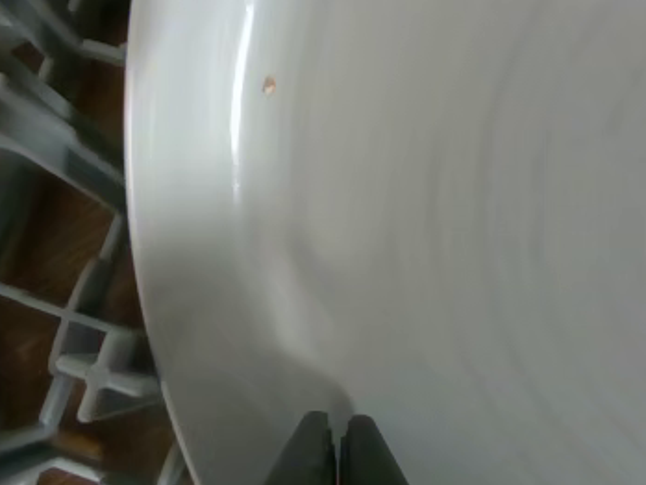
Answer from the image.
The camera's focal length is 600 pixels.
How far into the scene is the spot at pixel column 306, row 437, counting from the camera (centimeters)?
8.3 centimeters
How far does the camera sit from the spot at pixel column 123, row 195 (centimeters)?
15.8 centimeters
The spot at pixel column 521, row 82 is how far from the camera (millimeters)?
132 millimeters
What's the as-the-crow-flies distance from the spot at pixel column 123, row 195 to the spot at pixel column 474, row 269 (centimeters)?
9.1 centimeters
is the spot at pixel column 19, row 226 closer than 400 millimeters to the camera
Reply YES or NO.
YES
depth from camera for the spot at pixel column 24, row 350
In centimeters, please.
17.7 centimeters
